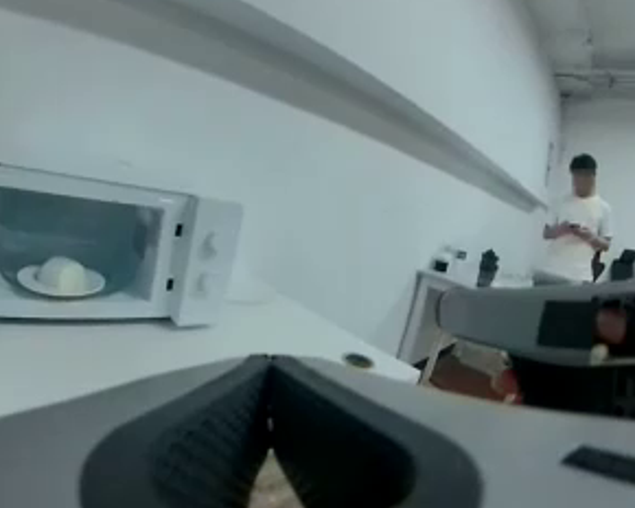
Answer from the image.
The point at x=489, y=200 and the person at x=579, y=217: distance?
65 centimeters

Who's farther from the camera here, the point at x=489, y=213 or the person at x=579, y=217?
the point at x=489, y=213

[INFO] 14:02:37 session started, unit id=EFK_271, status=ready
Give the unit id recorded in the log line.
EFK_271

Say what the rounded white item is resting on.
A white plate

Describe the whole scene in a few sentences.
A white microwave stands open on a white surface at the left, with a rounded white item on a plate inside it. Dark gripper jaws fill the bottom of the view, and part of another grey device is visible at the right. In the background, a person in a white T-shirt stands near a white table in a white-walled room.

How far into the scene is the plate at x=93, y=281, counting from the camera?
51 centimeters

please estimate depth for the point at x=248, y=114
85 centimeters

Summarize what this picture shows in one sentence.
A gripper's-eye view of a white room shows an open microwave with a plate inside and a person standing in the background.

